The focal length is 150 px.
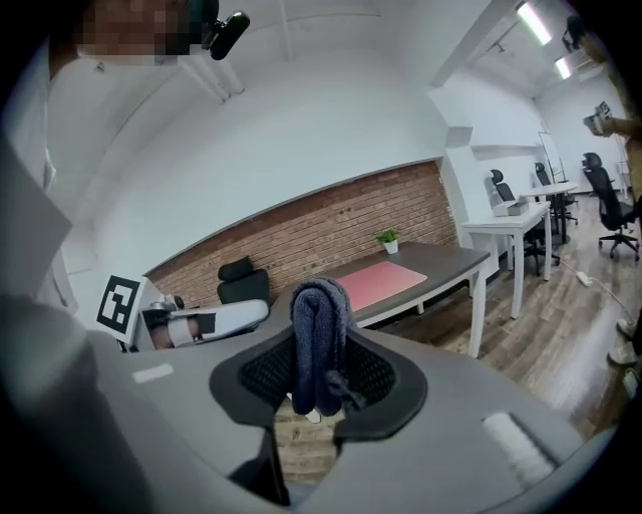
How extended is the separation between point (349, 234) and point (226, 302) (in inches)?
49.36

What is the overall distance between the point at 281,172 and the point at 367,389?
1.316 meters

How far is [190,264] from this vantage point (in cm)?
134.9

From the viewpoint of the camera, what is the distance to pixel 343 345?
0.266 ft

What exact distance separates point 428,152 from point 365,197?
771 mm

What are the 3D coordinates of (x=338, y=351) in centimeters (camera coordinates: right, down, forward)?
(1.0, 6.1, 8.0)

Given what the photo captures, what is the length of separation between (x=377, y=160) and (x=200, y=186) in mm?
1602

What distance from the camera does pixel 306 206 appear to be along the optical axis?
4.210 ft

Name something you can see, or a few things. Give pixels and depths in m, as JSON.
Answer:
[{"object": "cloth", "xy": [319, 326], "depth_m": 0.082}, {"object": "black office chair", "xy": [244, 281], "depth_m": 1.227}, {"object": "small potted plant", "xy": [388, 242], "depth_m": 1.107}]

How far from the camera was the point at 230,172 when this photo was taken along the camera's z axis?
1116 millimetres

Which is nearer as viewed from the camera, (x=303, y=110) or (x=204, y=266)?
(x=303, y=110)

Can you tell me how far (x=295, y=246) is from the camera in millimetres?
1318

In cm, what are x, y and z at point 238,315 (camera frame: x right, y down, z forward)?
(-8.2, 6.5, 13.3)

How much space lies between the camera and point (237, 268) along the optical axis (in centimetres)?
121.1

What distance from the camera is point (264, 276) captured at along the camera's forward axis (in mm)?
1225

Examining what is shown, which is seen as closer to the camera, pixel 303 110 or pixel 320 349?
pixel 320 349

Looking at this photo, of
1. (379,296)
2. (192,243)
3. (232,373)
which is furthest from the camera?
(192,243)

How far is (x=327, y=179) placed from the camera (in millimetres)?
1126
